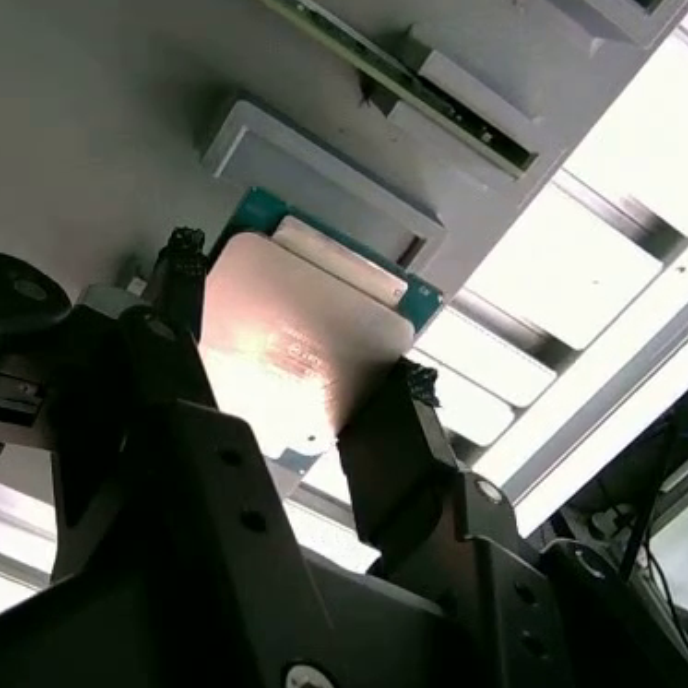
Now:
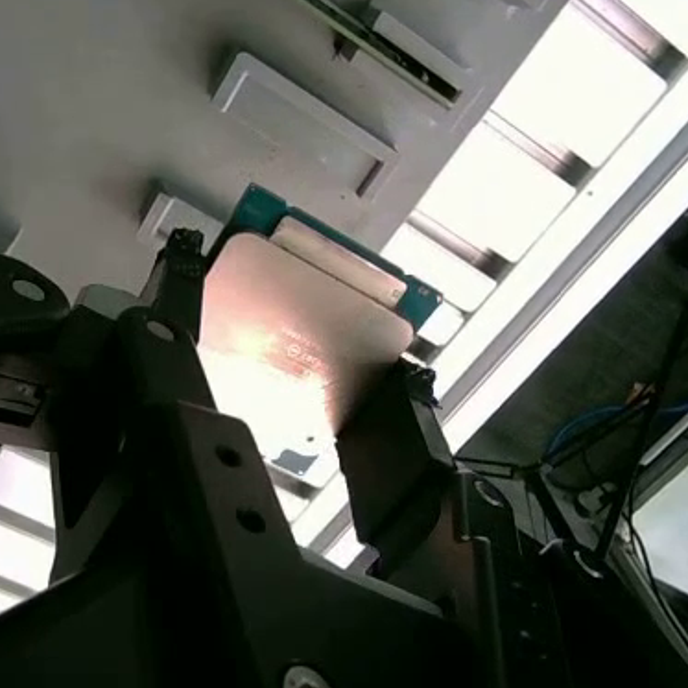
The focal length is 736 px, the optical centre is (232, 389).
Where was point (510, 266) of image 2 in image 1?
[574, 354]
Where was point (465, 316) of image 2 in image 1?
[517, 411]
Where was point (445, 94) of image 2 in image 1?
[513, 160]
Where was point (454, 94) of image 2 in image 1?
[525, 159]
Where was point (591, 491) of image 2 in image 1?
[605, 513]
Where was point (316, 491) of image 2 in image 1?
hidden
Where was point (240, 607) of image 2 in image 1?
on the gripper
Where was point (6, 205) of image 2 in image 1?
out of view
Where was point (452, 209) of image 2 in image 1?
[506, 287]
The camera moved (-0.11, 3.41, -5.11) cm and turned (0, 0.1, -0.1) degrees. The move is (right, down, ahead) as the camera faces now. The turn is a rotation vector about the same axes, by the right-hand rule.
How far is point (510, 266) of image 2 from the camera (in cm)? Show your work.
Match in image 1: (574, 354)
Lens distortion: small
Corrected for the turn = (574, 354) rotated by (0, -0.1, 0.1) degrees = (572, 355)
Disparity in y = 355 - 266 = 89 px
Pixels from centre = 355 - 389 = -34 px
Depth = (focal length × move down - pixels from centre × move ahead) / disparity = (736 × 3.41 - (-34) × (-5.11)) / 89 = (2509.76 - 173.74) / 89 = 2336.02 / 89 = 26.2 cm
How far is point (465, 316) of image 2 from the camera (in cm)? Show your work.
Match in image 1: (517, 411)
Lens distortion: small
Corrected for the turn = (517, 411) rotated by (0, -0.1, 0.1) degrees = (515, 411)
Disparity in y = 411 - 316 = 95 px
Pixels from centre = 411 - 389 = 22 px
Depth = (focal length × move down - pixels from centre × move ahead) / disparity = (736 × 3.41 - 22 × (-5.11)) / 95 = (2509.76 - (-112.42)) / 95 = 2622.18 / 95 = 27.6 cm
